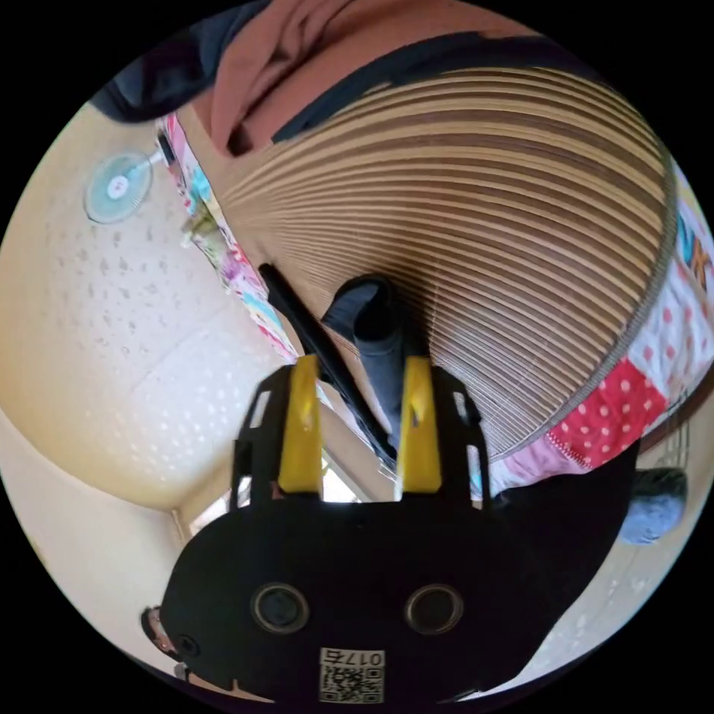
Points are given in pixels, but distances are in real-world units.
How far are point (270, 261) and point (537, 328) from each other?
0.368m

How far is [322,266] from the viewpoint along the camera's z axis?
209 mm

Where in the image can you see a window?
(335,486)

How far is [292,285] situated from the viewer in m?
0.317

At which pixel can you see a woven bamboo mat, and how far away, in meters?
(478, 220), 0.072 meters

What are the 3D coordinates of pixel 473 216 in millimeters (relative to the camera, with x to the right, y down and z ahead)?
(50, -61, 72)

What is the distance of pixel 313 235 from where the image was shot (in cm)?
18.1

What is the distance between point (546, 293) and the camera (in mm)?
67

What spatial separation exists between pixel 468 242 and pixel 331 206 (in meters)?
0.106

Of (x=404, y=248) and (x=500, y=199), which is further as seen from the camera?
(x=404, y=248)

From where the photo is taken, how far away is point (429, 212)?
0.087m

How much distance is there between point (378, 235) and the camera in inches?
4.92

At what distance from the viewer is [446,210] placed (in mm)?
80

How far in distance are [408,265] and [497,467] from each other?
0.734ft

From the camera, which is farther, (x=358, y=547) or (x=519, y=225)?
(x=519, y=225)

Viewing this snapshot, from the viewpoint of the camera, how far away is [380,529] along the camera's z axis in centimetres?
4.2

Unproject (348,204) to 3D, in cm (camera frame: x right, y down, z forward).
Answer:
(-0.6, -10.3, 12.3)

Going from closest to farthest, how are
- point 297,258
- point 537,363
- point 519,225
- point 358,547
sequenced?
point 358,547
point 519,225
point 537,363
point 297,258

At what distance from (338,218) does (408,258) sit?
0.067 meters
